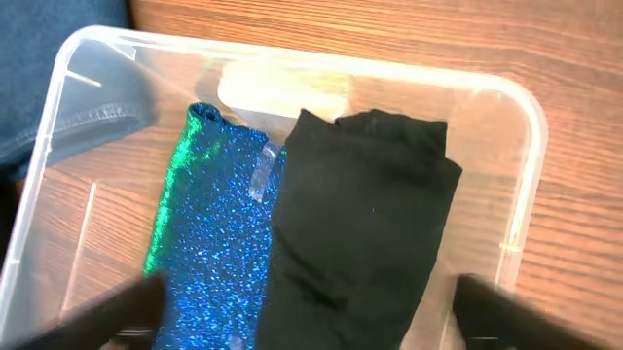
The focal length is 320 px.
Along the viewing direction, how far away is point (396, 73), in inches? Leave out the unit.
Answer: 6.0
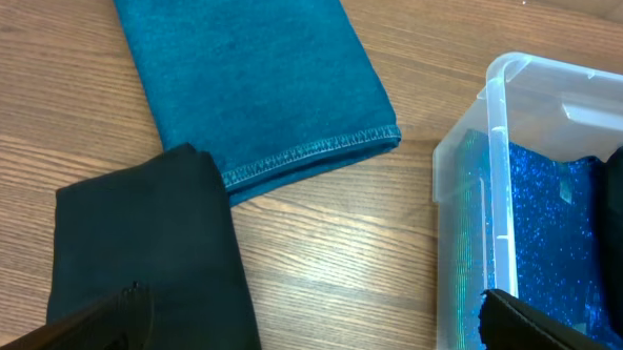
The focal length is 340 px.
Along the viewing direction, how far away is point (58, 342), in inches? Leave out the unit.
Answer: 2.5
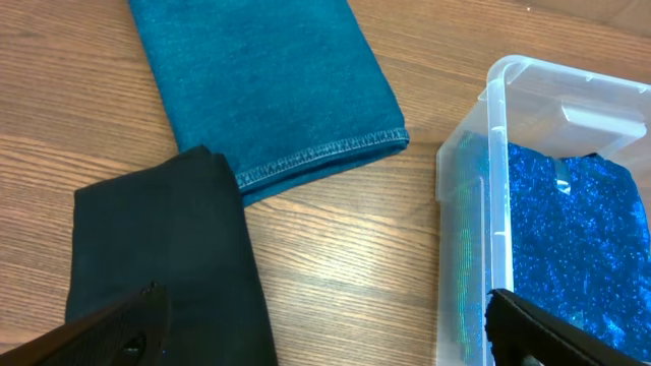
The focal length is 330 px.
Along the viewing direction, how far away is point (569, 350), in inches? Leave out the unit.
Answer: 2.5
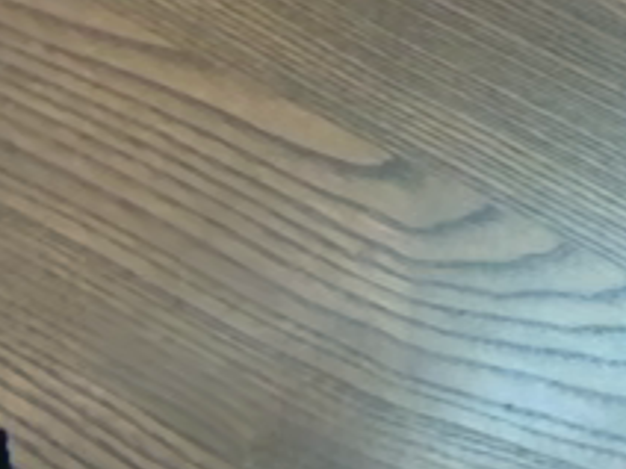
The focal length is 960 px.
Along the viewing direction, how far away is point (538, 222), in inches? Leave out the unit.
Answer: 13.4
